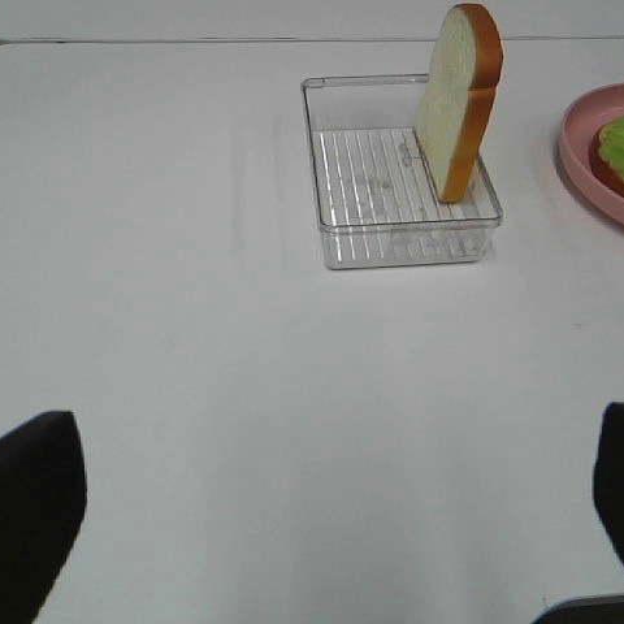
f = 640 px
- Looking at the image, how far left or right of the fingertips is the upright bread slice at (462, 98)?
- right 0.096 meters
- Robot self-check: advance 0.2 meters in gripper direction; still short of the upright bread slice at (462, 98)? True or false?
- true
